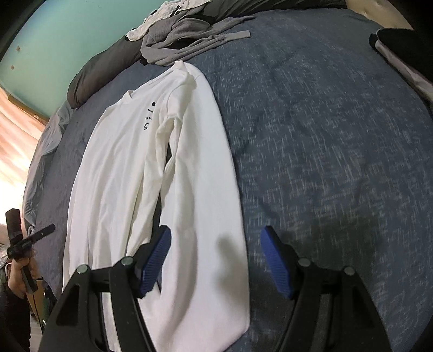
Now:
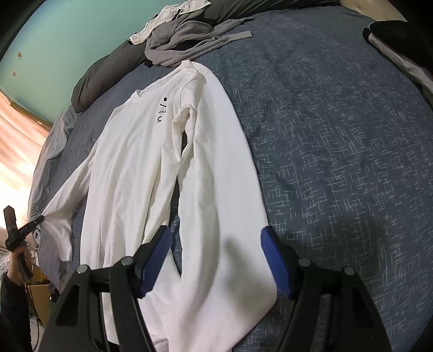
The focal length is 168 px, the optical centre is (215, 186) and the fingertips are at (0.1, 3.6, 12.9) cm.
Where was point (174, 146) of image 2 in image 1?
[157, 159]
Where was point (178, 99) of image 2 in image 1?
[164, 106]
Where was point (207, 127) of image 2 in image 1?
[191, 141]
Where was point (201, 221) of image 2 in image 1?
[179, 246]
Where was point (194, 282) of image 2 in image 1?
[172, 299]
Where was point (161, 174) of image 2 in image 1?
[143, 190]
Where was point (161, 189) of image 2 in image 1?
[143, 207]
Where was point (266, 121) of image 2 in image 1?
[255, 136]
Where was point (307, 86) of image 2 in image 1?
[305, 96]
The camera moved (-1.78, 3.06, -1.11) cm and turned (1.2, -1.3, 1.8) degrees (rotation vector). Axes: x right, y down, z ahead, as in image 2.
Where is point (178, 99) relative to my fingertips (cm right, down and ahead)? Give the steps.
In image 1: (164, 106)
Lens distortion: too large to triangulate
Depth by eye ≈ 26.7 cm
Right of the camera ≈ -6.7 cm
Down from the camera ≈ -15.7 cm
Offset = (right, down, depth) - fingertips = (-6.7, -15.7, 26.7) - (0.1, 3.6, 12.9) = (-6.8, -19.3, 13.8) cm
Between the fingers? no
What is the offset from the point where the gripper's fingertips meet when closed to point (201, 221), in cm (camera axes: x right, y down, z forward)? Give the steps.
In image 1: (179, 246)
Lens distortion: too large to triangulate
Depth by eye ≈ 17.9 cm
Right of the camera = (x - centre x) * depth / focal length = (201 - 215) * 17.9 / 168 = -1.5 cm
Down from the camera = (y - centre y) * depth / focal length = (221 - 186) * 17.9 / 168 = 3.7 cm
Offset = (right, down, depth) - fingertips = (-1.5, 3.7, 17.9) - (0.1, 3.6, 12.9) = (-1.6, 0.1, 5.0) cm
Between the fingers? no
